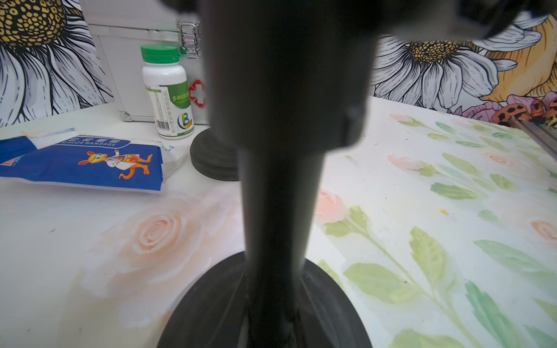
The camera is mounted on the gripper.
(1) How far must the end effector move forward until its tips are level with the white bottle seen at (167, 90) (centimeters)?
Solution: about 19.9 cm
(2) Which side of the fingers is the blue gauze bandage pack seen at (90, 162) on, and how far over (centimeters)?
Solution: left 16.4 cm
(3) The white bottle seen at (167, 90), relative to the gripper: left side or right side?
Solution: left
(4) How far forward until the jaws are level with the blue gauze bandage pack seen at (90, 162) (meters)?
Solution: about 0.097 m
